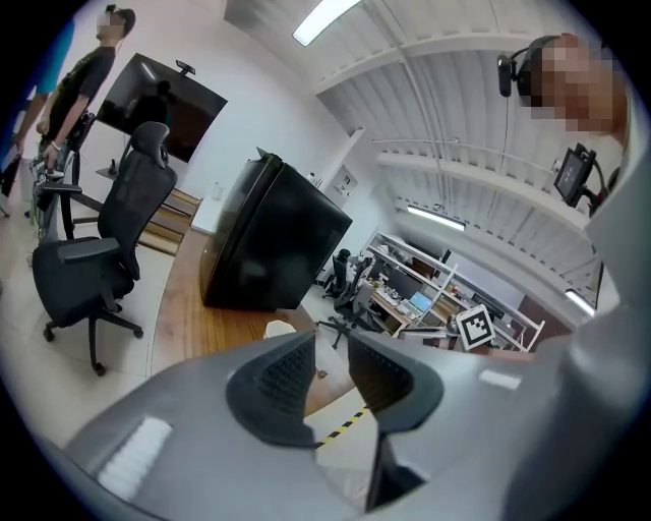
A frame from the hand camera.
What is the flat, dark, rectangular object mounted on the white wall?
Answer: It is a wall-mounted screen, such as a TV.
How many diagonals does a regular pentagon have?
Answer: A regular pentagon has five diagonals.
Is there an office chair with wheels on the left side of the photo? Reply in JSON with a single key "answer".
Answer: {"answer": "yes"}
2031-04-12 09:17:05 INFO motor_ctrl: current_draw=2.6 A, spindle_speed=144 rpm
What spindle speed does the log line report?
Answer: 144 rpm
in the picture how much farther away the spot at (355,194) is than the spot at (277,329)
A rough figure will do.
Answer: Taking the spot at (277,329) as the reference, the spot at (355,194) is farther away by 81 inches.
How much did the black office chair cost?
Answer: Can't tell from the photo.
